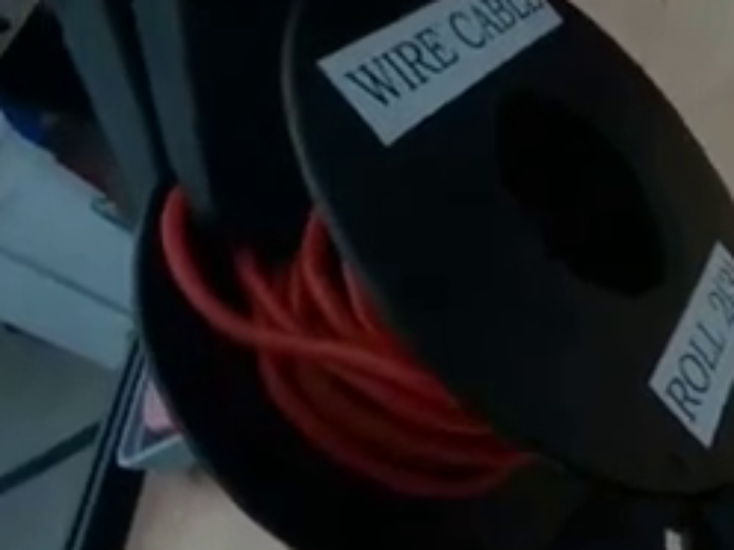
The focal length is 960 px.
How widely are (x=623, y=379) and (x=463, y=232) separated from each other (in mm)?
21

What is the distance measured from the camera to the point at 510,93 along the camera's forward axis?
105mm

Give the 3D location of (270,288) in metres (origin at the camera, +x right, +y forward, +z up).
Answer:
(-0.010, 0.107, -0.002)

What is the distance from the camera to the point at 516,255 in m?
0.09

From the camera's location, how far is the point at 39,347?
3275mm

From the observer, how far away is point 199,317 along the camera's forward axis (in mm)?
108

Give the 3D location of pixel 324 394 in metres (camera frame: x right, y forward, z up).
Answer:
(-0.004, 0.104, -0.013)

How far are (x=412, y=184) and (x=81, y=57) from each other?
0.06 metres

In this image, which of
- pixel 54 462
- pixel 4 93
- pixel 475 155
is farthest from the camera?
pixel 54 462

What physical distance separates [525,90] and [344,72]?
0.080ft

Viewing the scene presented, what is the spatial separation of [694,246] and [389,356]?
0.04m

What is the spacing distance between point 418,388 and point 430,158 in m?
0.02

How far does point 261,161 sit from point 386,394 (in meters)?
0.03

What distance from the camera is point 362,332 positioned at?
102 mm

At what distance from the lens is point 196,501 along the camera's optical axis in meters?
0.44

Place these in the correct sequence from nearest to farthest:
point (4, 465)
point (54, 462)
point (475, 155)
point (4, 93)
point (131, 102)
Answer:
point (475, 155)
point (131, 102)
point (4, 93)
point (54, 462)
point (4, 465)

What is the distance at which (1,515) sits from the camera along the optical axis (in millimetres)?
2758

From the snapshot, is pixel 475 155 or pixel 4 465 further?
pixel 4 465

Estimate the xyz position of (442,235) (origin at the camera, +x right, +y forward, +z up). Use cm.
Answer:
(0.7, 8.7, 0.4)

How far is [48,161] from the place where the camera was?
8.321 feet

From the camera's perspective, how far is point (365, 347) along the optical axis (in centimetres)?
10.1

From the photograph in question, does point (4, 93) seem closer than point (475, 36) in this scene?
No

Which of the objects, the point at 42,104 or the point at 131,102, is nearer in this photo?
the point at 131,102
